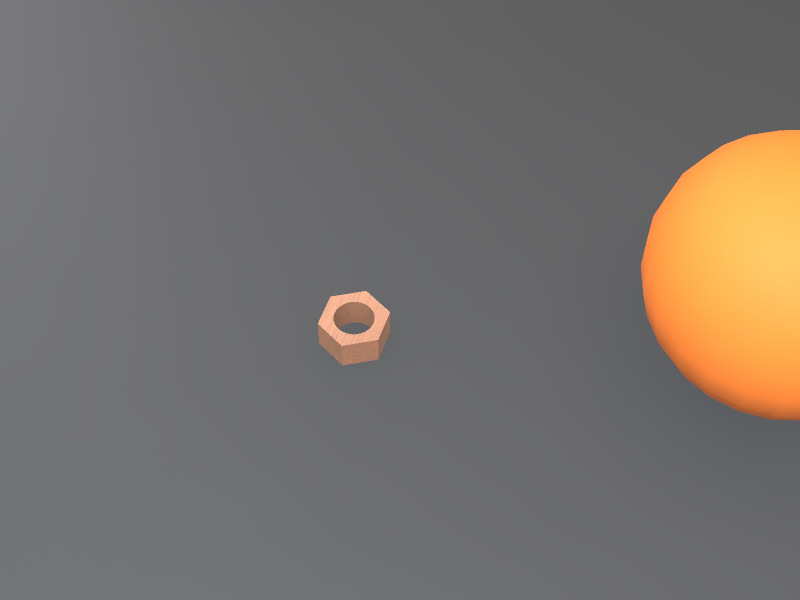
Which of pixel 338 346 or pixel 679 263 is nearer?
pixel 679 263

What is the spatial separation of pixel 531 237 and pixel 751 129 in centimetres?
9.7

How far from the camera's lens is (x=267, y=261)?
0.404 metres

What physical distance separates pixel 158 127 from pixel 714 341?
217 millimetres

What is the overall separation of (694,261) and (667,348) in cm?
3.2

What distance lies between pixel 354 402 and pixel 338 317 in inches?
1.13

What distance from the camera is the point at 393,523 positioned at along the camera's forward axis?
0.345m

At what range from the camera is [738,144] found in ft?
1.127

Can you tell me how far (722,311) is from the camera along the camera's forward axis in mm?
323

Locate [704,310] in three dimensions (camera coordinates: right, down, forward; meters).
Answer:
(0.080, 0.003, 0.327)

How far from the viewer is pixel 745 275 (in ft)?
1.044

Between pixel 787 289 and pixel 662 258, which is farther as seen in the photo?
pixel 662 258

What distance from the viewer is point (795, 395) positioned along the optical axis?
328 millimetres

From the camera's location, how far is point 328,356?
380 millimetres

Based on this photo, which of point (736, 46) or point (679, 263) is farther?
point (736, 46)

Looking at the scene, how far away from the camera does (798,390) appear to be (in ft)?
1.069

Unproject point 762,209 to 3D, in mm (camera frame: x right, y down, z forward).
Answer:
(93, -23, 320)

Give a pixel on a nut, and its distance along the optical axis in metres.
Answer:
(351, 313), 0.385 metres
